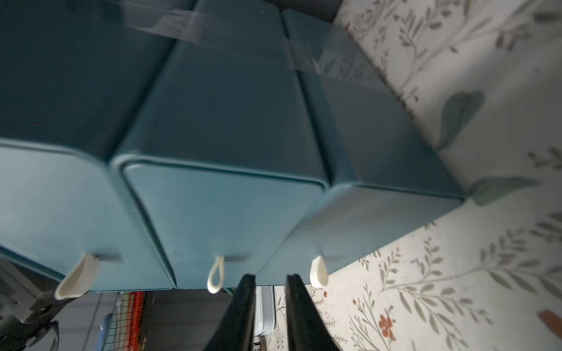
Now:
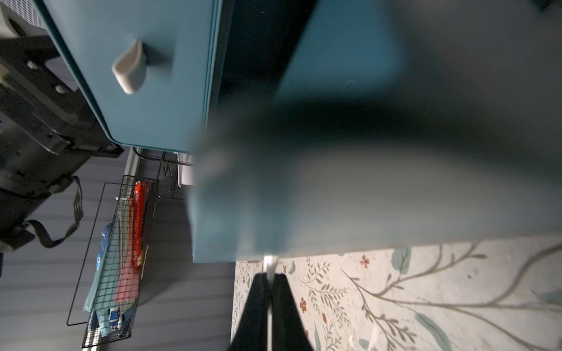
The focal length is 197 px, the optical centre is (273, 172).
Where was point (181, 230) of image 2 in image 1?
[183, 311]
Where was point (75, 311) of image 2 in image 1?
out of view
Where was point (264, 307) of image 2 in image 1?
on the gripper
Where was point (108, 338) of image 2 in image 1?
out of view
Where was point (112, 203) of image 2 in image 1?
hidden
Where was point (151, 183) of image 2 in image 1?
hidden
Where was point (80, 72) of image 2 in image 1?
[42, 268]
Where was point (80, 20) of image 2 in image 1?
[34, 247]
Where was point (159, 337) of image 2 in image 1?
out of view
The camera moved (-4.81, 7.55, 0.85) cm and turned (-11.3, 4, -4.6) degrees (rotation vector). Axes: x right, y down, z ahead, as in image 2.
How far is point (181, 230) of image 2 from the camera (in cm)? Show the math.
In image 1: (183, 311)
Lens distortion: small, but non-square pixels can throw off triangulation
Depth ≈ 64.9 cm
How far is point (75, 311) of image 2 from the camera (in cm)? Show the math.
In image 1: out of view, so can't triangulate
Depth ≈ 51.4 cm
